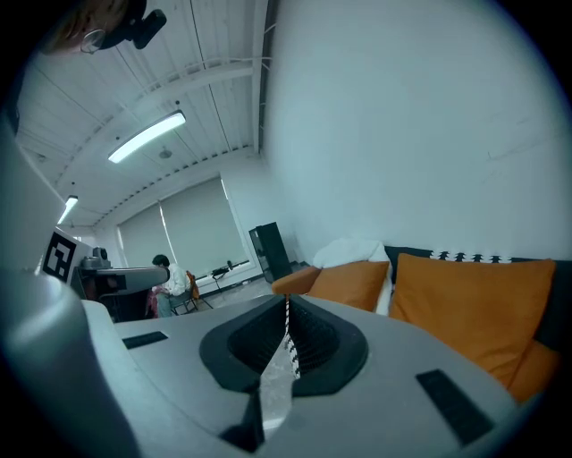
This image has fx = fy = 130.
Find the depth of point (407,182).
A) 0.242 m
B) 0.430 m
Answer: B)
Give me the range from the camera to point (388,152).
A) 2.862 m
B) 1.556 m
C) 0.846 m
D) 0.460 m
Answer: D)
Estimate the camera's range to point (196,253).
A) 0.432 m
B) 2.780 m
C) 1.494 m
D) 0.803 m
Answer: B)
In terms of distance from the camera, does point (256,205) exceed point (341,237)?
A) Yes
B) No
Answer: A)
